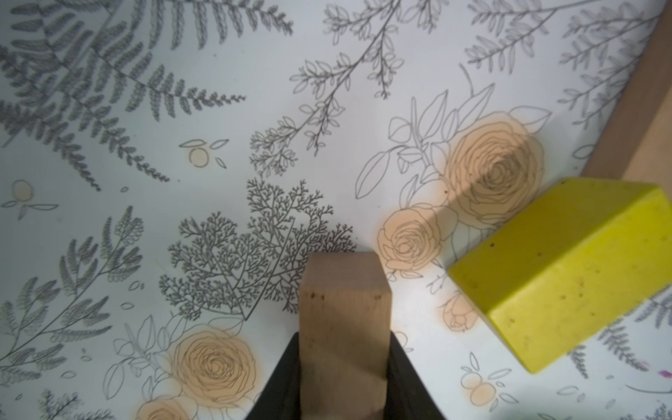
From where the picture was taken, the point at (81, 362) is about 11.0 cm away.
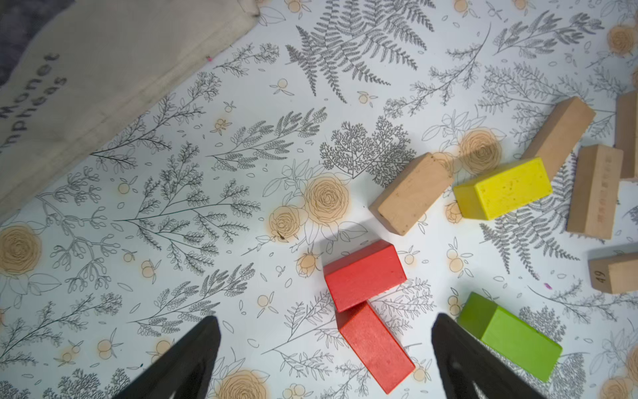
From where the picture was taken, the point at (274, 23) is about 20.2 cm away.
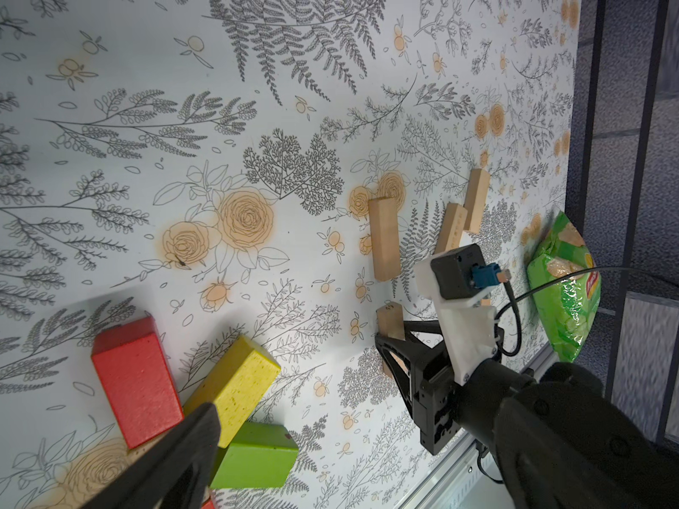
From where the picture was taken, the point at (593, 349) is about 64.5 cm away.
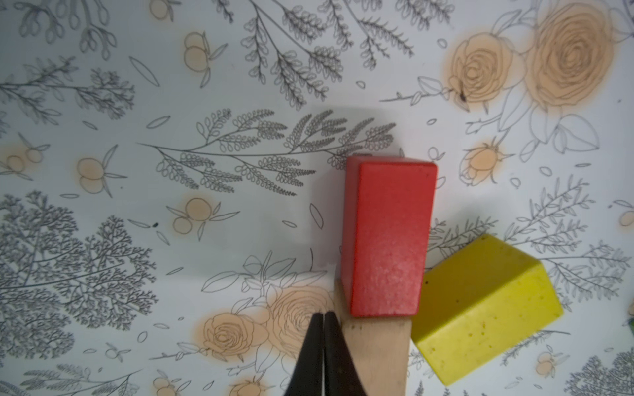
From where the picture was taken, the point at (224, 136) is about 9.9 cm away.
